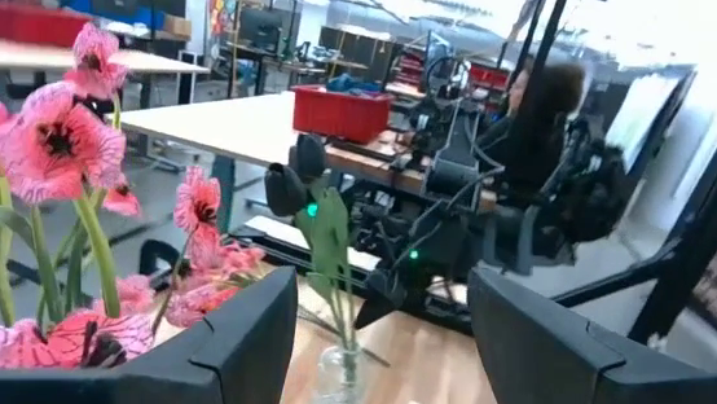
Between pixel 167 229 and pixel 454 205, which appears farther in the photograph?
pixel 167 229

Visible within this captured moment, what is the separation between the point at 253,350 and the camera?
68 millimetres

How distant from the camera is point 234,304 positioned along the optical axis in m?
0.08

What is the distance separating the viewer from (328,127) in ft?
7.05

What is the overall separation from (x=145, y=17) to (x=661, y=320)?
16.716ft

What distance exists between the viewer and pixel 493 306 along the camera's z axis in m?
0.09

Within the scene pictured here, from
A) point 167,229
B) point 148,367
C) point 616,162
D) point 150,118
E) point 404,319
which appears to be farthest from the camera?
point 167,229

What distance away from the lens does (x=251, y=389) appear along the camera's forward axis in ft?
0.23

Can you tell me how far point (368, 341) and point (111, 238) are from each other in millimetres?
2411

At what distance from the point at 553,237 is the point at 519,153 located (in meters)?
0.50

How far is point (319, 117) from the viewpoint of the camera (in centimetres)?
214.6

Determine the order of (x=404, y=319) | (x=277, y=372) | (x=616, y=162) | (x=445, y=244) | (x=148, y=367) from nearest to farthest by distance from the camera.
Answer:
(x=148, y=367)
(x=277, y=372)
(x=445, y=244)
(x=404, y=319)
(x=616, y=162)

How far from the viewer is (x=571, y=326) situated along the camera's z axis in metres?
0.07

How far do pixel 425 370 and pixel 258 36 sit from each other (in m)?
5.30

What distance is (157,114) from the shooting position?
1830 millimetres

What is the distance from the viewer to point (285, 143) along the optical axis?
1.88 meters

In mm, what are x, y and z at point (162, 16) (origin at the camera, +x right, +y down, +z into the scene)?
(-2157, -2040, 4595)

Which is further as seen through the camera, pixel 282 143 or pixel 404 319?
pixel 282 143

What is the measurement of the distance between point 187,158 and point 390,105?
246.8cm

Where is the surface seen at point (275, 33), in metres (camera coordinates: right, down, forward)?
(-1.032, -2.079, 5.199)

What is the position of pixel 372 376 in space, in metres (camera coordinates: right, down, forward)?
(0.019, 0.247, 0.587)

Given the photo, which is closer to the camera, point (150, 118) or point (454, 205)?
point (454, 205)

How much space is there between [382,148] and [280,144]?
545mm
